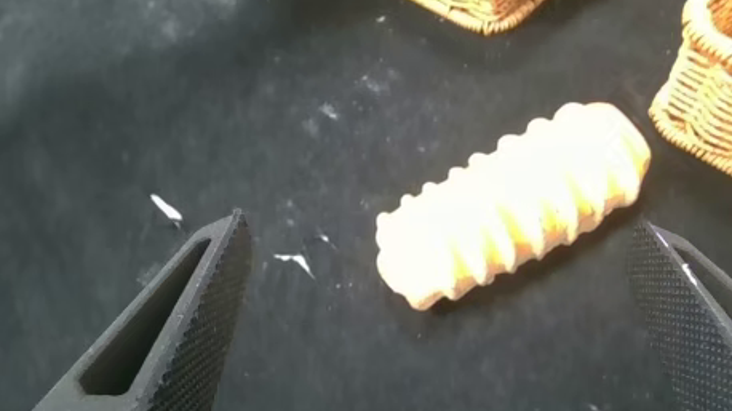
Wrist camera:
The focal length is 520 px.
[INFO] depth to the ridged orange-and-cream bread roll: 24.7 cm
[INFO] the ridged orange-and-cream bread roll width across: 6.2 cm
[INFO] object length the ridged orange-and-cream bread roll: 14.6 cm
